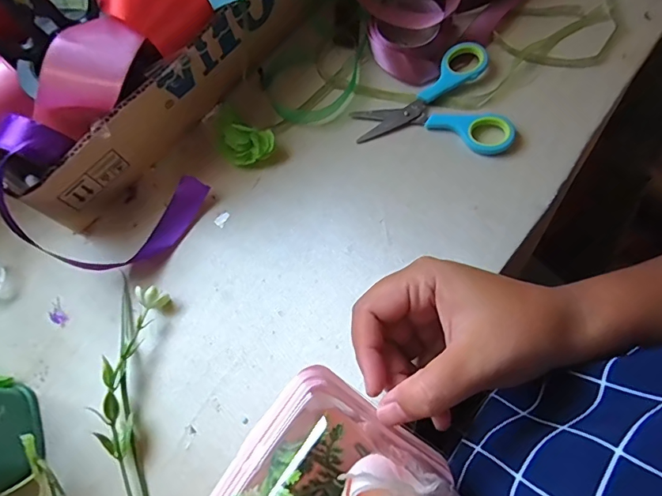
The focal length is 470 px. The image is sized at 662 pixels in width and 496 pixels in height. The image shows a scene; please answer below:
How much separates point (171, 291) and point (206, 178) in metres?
0.09

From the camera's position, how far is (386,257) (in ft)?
1.04

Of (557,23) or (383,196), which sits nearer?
(383,196)

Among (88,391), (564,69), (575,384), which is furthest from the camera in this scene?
(564,69)

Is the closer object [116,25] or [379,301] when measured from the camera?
[379,301]

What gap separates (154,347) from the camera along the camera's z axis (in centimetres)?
31.8

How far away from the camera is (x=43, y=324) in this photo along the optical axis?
332 mm

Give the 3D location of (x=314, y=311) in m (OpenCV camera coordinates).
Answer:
(-0.010, 0.042, 0.311)

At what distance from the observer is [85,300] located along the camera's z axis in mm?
335

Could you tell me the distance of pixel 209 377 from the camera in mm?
305

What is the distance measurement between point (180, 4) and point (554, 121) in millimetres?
270

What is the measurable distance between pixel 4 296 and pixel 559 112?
422 millimetres

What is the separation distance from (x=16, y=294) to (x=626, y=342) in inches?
15.17

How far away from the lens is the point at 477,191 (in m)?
0.32

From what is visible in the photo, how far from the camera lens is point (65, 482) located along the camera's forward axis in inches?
11.80

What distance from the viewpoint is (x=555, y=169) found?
1.058ft

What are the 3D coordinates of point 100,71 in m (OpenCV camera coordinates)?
(-0.134, -0.104, 0.283)

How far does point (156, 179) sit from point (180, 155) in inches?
1.02

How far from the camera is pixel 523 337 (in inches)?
8.56

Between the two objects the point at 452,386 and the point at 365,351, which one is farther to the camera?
the point at 365,351

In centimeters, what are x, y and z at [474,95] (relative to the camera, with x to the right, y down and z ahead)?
(10.9, -11.6, 34.7)

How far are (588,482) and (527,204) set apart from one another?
0.601ft

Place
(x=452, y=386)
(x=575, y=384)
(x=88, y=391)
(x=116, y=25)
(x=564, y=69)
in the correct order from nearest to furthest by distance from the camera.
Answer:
1. (x=452, y=386)
2. (x=575, y=384)
3. (x=116, y=25)
4. (x=88, y=391)
5. (x=564, y=69)
